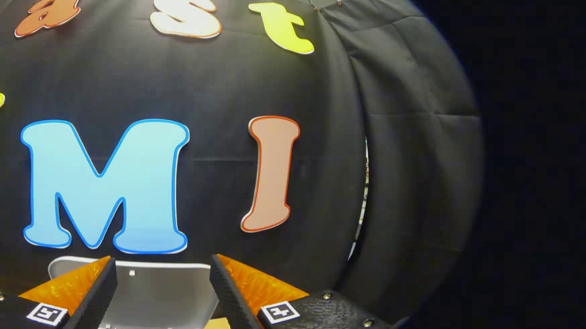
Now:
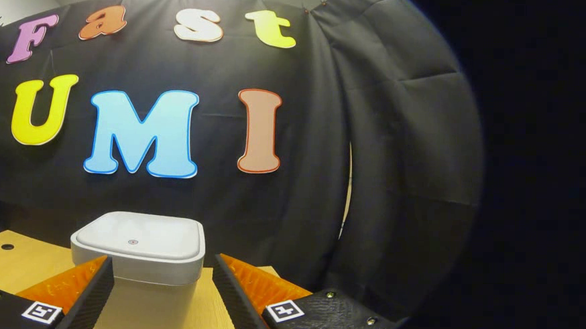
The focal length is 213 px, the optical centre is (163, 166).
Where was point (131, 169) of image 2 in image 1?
[91, 243]
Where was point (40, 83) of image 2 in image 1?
out of view
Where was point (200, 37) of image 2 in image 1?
[190, 30]
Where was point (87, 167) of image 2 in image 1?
[29, 238]
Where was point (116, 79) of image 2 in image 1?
[59, 99]
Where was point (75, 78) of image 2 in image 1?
[0, 97]
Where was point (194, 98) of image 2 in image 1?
[182, 132]
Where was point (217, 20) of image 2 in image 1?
[212, 9]
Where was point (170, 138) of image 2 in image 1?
[146, 200]
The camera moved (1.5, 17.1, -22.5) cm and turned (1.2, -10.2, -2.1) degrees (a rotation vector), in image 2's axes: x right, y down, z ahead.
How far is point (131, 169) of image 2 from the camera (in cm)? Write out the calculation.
Same point in image 1: (91, 243)
Lens distortion: too large to triangulate
Depth ~ 62.5 cm
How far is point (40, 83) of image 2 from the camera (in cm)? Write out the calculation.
Same point in image 1: out of view, so can't triangulate
Depth ~ 67.3 cm
